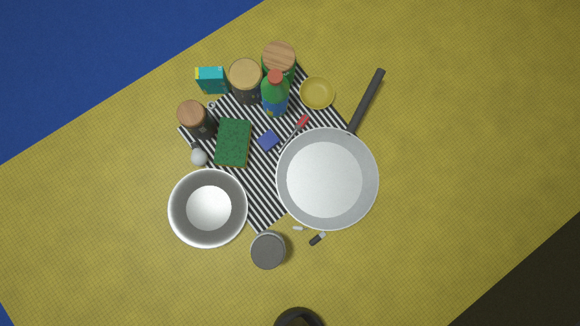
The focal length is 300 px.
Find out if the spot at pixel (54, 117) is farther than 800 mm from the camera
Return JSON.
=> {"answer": true}
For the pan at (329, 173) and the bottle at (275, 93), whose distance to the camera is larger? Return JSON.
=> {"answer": "pan"}
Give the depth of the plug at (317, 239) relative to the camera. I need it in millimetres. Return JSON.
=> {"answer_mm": 696}
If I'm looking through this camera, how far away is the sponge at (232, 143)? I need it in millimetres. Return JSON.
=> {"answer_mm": 687}
